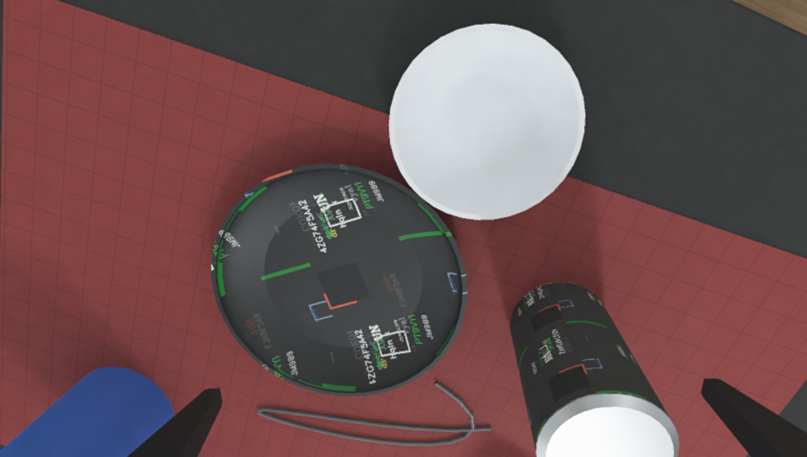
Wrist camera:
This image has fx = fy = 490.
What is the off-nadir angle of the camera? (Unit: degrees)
21°
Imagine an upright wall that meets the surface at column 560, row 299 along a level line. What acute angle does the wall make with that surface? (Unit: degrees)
0°
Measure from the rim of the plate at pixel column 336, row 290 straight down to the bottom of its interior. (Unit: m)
0.017 m
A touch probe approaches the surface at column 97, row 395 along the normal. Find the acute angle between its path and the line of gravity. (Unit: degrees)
89°
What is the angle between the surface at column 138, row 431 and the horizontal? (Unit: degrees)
89°
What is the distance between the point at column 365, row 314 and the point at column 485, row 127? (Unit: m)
0.157 m
